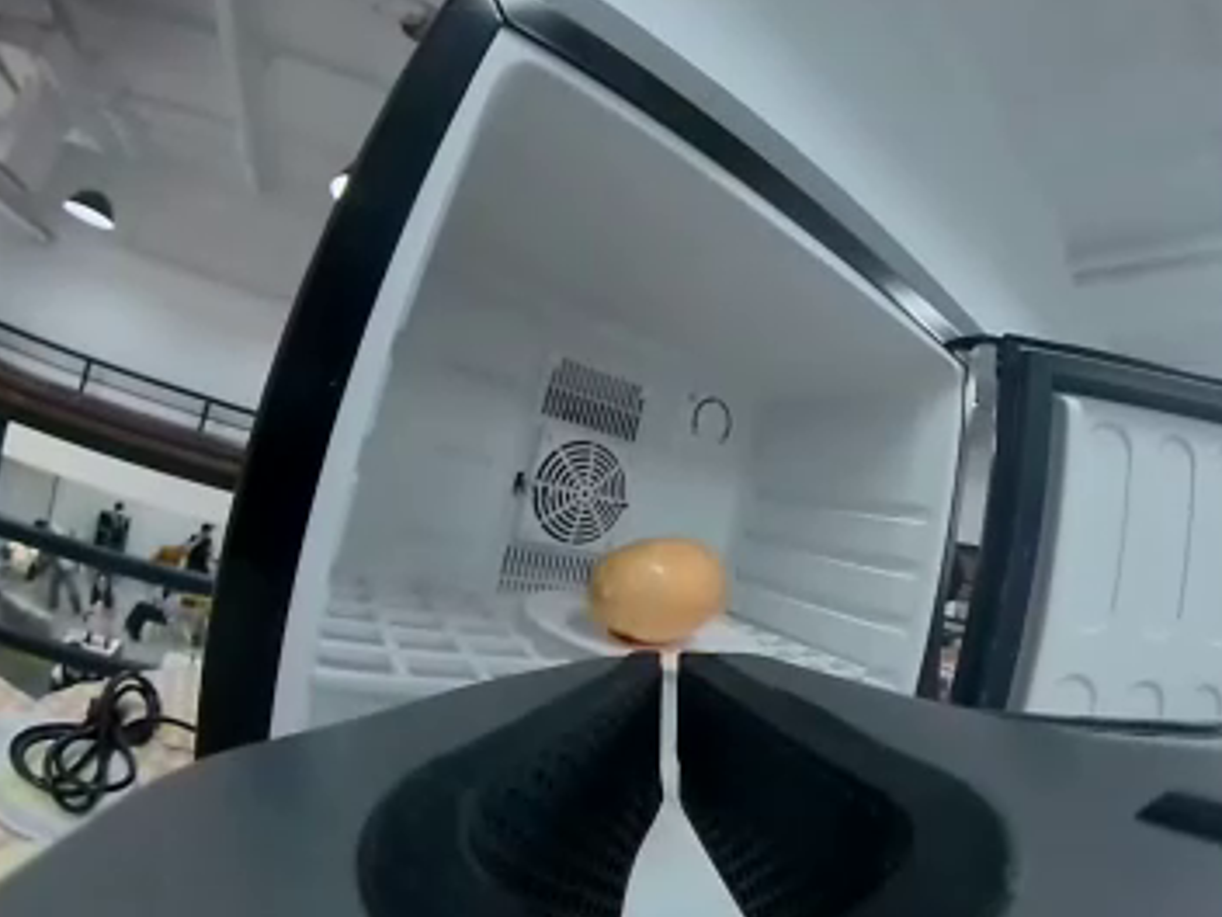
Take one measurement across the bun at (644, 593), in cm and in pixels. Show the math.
Actual span ≈ 8.0 cm
Edge pixels: (588, 593), (723, 593)
Apparent span = 723 - 588 = 135 px
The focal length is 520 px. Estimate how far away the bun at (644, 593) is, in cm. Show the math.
Distance = focal length * actual span / apparent span = 520 * 8.0 / 135 = 30.8 cm
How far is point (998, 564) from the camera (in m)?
0.313
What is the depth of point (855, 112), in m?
1.670
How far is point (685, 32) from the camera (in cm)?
124.6
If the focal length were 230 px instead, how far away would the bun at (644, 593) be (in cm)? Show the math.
Distance = focal length * actual span / apparent span = 230 * 8.0 / 135 = 13.6 cm
